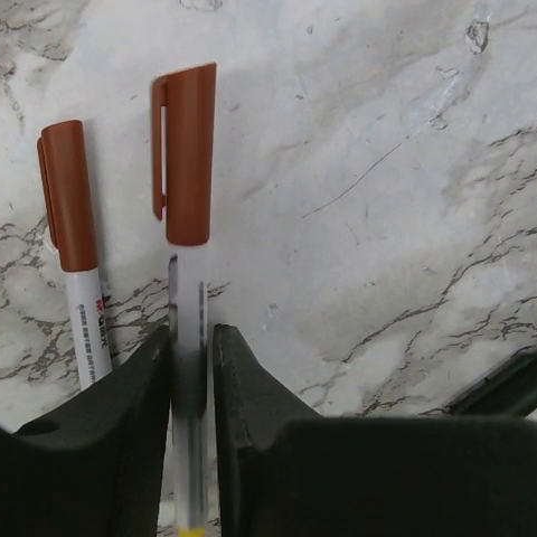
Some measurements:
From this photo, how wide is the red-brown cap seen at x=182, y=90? 1.8 centimetres
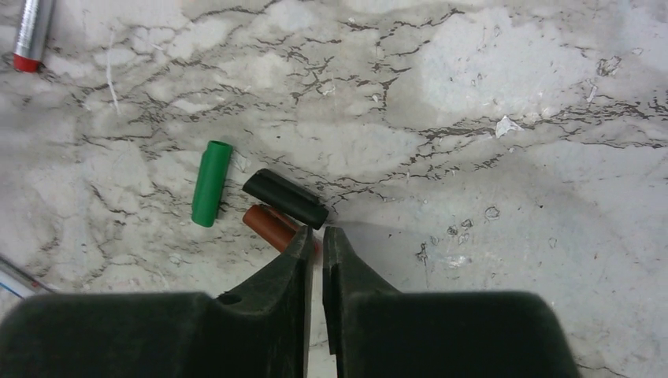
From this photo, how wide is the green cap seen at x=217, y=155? 1.3 centimetres
